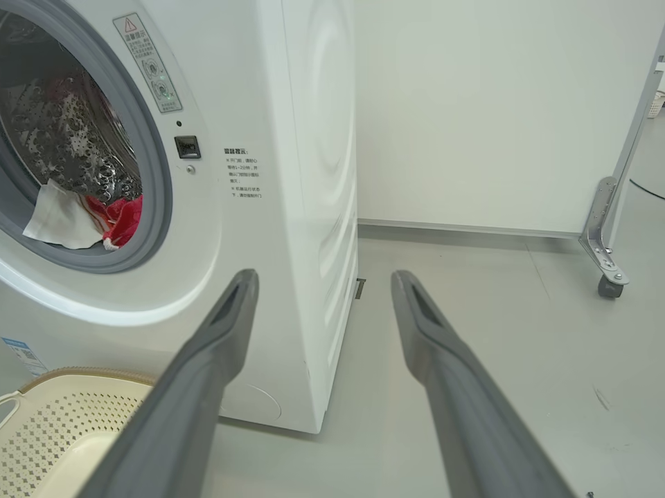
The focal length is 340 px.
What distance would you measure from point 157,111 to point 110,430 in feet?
1.784

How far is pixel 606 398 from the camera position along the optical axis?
1.996 feet

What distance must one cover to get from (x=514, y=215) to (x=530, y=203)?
0.159 ft

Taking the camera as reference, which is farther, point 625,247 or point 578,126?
point 625,247

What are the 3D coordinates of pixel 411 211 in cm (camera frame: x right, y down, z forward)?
(21.9, -10.8, 99.0)

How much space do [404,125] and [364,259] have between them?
376 millimetres

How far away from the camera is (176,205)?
36.3 centimetres

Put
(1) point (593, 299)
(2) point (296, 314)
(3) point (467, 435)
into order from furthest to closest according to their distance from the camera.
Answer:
(1) point (593, 299) → (2) point (296, 314) → (3) point (467, 435)

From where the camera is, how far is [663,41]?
0.685m

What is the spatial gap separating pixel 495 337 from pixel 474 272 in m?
0.240

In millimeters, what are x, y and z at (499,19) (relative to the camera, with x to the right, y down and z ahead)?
(336, -466, 724)

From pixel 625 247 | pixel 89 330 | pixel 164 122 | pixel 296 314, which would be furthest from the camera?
pixel 625 247

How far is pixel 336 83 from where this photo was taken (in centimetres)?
49.9

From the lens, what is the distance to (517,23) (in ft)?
2.369

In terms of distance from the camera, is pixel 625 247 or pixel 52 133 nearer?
pixel 52 133

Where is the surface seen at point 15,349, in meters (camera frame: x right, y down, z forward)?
(-0.595, 0.188, 0.570)

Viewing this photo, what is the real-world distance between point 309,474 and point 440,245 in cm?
77.3

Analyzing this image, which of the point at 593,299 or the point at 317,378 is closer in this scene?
the point at 317,378

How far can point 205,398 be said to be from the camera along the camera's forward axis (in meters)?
0.068

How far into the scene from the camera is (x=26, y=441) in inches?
17.80

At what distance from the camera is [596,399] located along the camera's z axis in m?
0.608

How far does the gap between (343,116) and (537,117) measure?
507 mm

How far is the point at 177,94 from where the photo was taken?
11.86 inches
